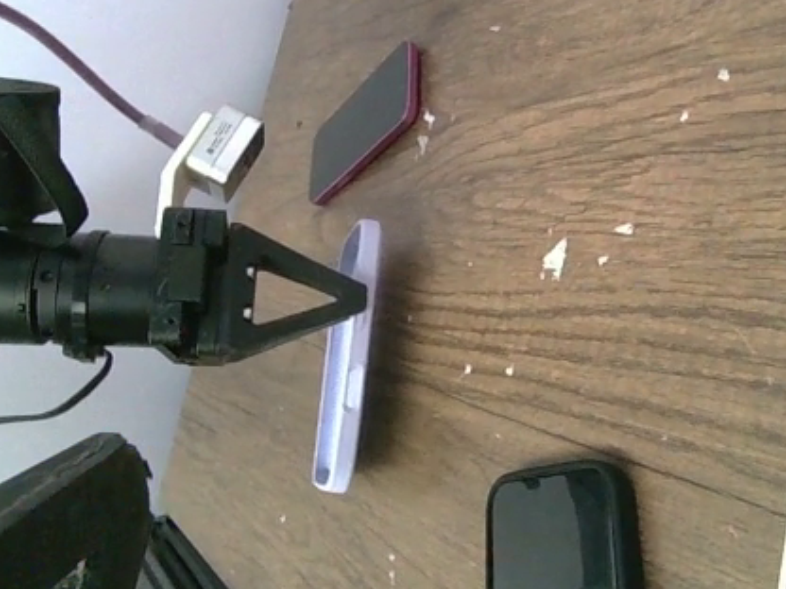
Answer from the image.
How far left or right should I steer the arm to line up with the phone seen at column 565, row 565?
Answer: 2.9 cm to the right
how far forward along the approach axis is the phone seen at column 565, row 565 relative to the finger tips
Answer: 12.6 cm
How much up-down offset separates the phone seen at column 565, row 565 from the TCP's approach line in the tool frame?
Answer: 16.8 cm down
